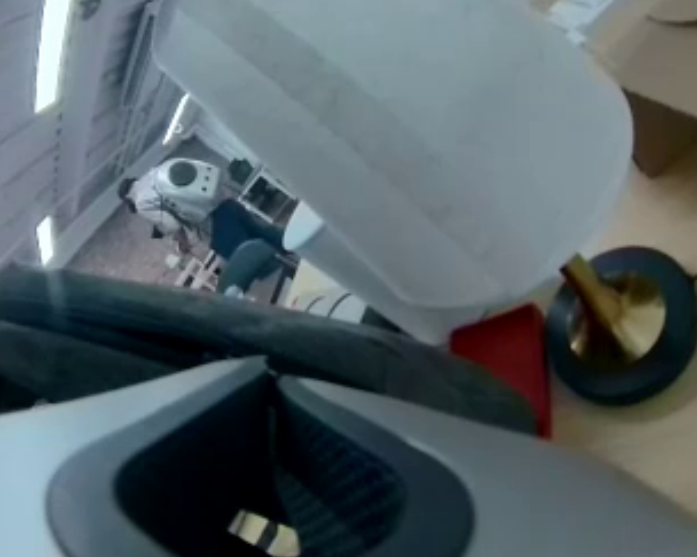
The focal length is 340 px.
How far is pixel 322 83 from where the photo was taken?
3.68 inches

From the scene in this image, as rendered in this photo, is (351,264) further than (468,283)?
Yes

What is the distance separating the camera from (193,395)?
0.09 meters

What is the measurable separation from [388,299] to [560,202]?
287 millimetres

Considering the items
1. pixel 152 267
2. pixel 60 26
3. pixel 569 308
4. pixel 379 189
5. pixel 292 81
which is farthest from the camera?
pixel 152 267

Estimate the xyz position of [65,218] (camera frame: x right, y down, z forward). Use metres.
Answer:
(-3.310, -0.546, 3.178)

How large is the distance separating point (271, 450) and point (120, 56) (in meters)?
3.96

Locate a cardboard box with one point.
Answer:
(686,35)

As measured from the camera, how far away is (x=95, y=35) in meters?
1.78

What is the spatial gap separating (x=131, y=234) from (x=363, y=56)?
4460 millimetres

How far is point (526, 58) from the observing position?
9.4cm

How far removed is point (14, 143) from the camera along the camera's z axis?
1912mm

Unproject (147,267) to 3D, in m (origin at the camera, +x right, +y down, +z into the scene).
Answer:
(-2.407, -0.050, 3.760)

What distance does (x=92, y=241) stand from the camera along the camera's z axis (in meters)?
3.44

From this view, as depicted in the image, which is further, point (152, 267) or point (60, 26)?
point (152, 267)

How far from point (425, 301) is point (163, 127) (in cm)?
470.9

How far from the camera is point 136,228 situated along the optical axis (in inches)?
145.66

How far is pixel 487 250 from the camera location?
0.400 ft
